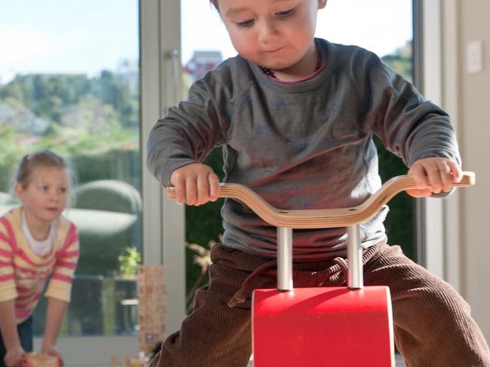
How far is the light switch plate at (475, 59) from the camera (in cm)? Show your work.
Endpoints: (474, 40), (474, 73)
Real span ≈ 10.8 cm
Span in pixels = 73 - 40 = 33 px
Focal length ≈ 980 px
Distance = focal length * real span / span in pixels = 980 * 10.8 / 33 = 320.7 cm
